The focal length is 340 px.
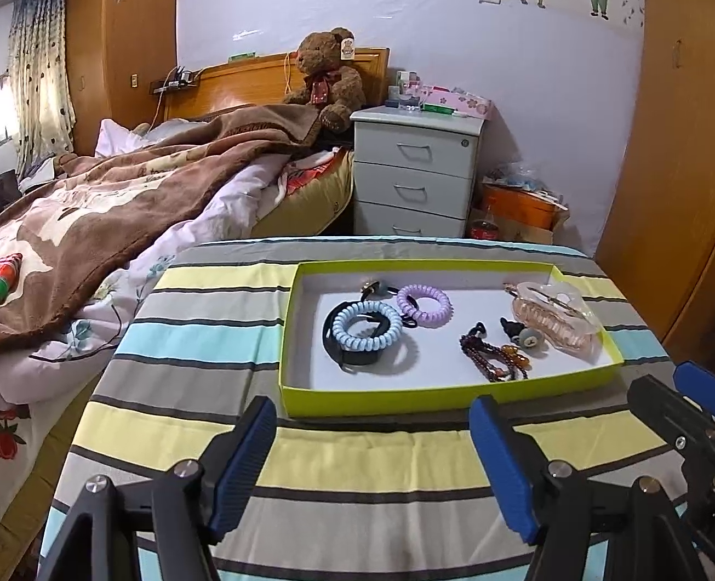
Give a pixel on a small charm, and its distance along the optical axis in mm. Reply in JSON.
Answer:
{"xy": [371, 287], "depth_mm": 321}

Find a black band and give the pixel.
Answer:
[334,343]

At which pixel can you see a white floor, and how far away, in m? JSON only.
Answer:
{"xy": [436, 362], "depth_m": 0.260}

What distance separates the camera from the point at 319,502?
17.1 centimetres

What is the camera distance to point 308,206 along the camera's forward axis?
94.4cm

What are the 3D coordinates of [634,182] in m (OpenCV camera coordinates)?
(1.000, -0.420, 0.876)

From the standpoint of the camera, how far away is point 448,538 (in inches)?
5.92

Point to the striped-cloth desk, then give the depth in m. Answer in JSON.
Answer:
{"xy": [376, 461], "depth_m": 0.195}

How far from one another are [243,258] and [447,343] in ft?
0.840

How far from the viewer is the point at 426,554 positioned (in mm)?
143

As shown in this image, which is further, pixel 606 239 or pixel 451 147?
pixel 606 239

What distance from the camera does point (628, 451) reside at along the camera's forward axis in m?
0.177

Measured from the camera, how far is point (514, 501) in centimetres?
6.5

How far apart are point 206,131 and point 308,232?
2.104 ft

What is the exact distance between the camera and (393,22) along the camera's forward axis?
1110mm

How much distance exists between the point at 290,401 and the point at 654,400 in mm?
203

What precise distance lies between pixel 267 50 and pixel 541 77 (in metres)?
1.307

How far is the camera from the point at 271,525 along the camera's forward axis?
6.16 inches

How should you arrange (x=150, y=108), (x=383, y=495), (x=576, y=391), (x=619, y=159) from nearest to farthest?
(x=383, y=495) → (x=576, y=391) → (x=619, y=159) → (x=150, y=108)

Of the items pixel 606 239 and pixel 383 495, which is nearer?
pixel 383 495

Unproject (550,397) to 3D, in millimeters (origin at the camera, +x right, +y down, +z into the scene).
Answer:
(155, 84, 228)
